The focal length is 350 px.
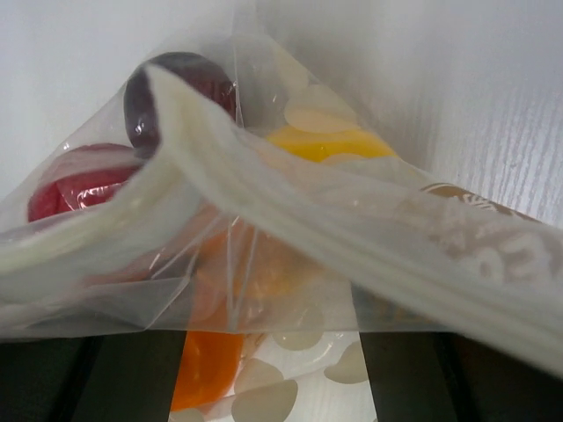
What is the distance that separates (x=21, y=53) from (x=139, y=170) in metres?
0.159

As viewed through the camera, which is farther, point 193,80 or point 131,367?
point 193,80

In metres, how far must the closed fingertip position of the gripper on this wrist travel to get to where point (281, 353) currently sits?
0.063

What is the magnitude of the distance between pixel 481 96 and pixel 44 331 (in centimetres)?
16.6

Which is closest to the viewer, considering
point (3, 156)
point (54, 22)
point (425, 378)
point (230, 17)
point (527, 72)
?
point (425, 378)

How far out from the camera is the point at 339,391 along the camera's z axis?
0.194 m

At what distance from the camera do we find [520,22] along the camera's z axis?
5.18 inches

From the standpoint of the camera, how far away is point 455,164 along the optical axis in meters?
0.152

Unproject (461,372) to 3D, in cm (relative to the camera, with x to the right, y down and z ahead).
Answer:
(3.2, 2.8, 6.1)

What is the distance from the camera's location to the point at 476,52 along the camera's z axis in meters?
0.139

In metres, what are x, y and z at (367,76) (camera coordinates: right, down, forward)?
(0.039, -0.062, 0.155)

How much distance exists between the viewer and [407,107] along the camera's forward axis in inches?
6.00

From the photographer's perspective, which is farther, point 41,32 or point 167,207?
point 41,32

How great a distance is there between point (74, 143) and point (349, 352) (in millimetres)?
212

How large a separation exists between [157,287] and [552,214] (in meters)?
0.159

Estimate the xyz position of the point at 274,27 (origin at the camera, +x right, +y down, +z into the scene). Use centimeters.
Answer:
(-0.3, -8.9, 16.3)

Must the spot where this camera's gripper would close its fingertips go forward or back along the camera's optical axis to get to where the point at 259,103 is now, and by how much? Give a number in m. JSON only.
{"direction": "forward", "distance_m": 0.023}

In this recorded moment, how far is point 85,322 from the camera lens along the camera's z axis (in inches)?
2.95

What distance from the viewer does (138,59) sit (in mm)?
192

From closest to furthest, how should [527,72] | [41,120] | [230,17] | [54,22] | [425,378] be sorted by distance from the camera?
[425,378], [527,72], [230,17], [54,22], [41,120]

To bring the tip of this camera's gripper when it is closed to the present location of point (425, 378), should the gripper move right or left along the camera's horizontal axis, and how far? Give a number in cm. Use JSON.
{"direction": "right", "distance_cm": 3.6}

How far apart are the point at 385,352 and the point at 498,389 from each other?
0.162 ft

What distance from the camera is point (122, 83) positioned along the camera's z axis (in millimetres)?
199

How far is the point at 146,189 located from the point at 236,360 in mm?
81

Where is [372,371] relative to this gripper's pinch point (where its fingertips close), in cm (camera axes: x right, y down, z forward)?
(3.5, 3.3, -3.3)

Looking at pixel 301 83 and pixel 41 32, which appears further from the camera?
pixel 41 32

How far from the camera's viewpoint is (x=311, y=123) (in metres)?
0.149
